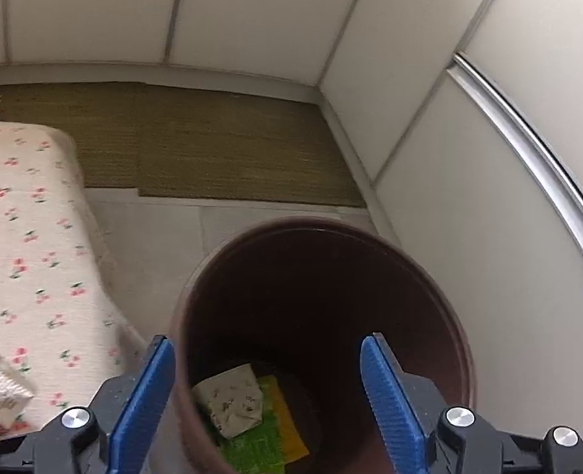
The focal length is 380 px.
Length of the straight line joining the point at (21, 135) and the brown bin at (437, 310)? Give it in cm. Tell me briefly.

Straight line: 46.2 centimetres.

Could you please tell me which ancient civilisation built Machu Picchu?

The Inca

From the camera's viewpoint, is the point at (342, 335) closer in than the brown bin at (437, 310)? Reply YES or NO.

NO

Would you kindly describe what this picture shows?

A gripper with blue fingers is over a dark brown bin containing a few crumpled items, beside a surface covered with a floral pattern and near pale walls.

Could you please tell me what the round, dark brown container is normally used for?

Holding rubbish

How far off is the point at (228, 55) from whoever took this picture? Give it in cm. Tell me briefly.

83.3 centimetres from the camera.

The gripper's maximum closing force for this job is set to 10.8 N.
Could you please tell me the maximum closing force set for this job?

10.8 N

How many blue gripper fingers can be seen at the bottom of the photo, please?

There are two blue gripper fingers.

